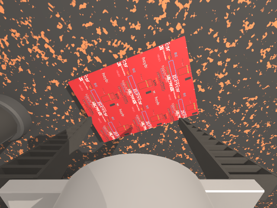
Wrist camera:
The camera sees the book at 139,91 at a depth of 18.5 centimeters.
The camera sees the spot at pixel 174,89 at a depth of 18.4 centimeters.
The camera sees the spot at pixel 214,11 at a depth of 16.0 centimeters.
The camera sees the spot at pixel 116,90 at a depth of 18.4 centimeters.
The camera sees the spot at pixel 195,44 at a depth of 17.6 centimeters.
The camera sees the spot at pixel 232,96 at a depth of 20.9 centimeters.
